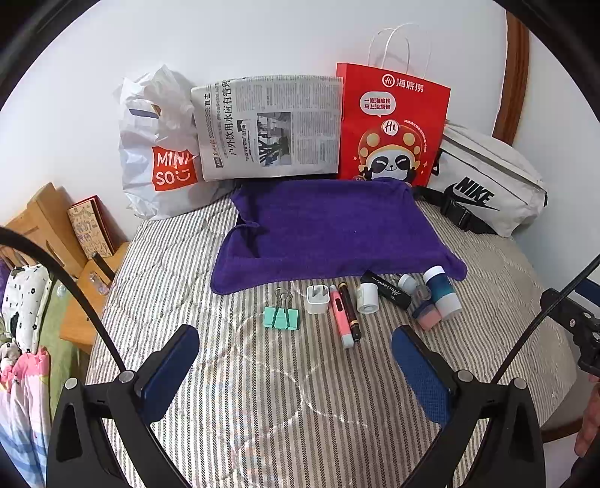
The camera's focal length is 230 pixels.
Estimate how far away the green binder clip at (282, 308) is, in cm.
28.2
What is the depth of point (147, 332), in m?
0.27
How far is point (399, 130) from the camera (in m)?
0.37
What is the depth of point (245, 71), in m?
0.35
